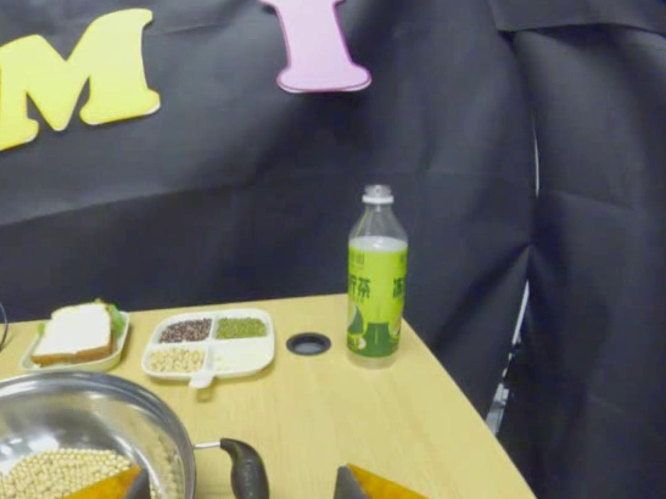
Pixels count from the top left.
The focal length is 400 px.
What's the 3D distance point (x=78, y=342) to point (x=536, y=147)?
=> 36 in.
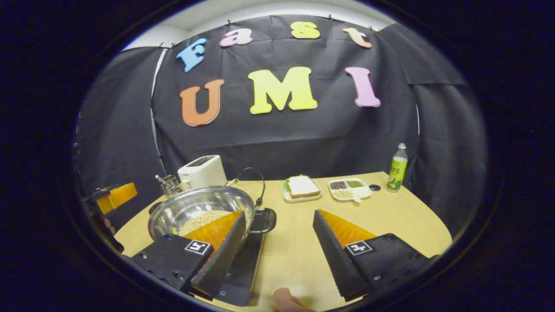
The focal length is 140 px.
What's the 3D distance point (x=311, y=174) to point (x=184, y=82)?
=> 41 in.
